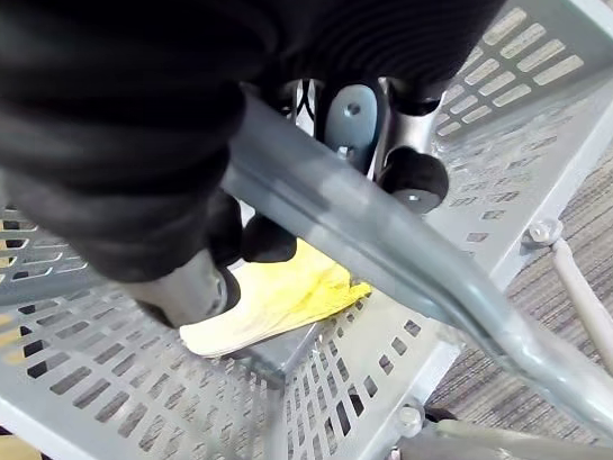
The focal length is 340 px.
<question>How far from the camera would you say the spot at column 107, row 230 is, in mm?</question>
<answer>58 millimeters</answer>
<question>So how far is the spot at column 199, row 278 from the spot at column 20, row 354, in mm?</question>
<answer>201 millimeters</answer>
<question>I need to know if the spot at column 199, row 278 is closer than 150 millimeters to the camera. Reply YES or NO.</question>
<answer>YES</answer>
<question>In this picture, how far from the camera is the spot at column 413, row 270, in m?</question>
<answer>0.093 meters</answer>
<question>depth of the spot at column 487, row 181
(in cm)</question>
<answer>25.1 centimeters</answer>
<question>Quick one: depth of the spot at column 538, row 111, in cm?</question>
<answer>26.1 centimeters</answer>
